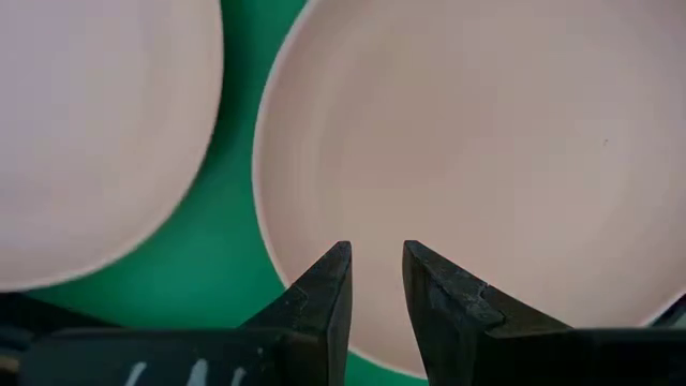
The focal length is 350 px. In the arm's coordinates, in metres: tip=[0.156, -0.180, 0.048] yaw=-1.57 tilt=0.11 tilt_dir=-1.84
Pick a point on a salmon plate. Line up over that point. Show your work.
Salmon plate: at (483, 161)
Where the gripper would land: (353, 188)
Gap right in the image: about 0.063 m
Gap up in the image: about 0.011 m
Image right, in the arm's axes = (cos(yaw), sin(yaw)) = (cos(-1.57), sin(-1.57)) = (0.001, -1.000)
Image up, in the arm's axes = (-sin(yaw), cos(yaw)) = (1.000, 0.001)
Move = gap right * image right + gap up * image up = 0.063 * (0.001, -1.000) + 0.011 * (1.000, 0.001) = (0.011, -0.063) m
Target = tip + move = (0.156, -0.180) + (0.011, -0.063) = (0.167, -0.243) m
Distance to move = sqrt(0.011^2 + (-0.063)^2) = 0.064 m
Lined up already (within 0.02 m)? 0.064 >= 0.02, so no
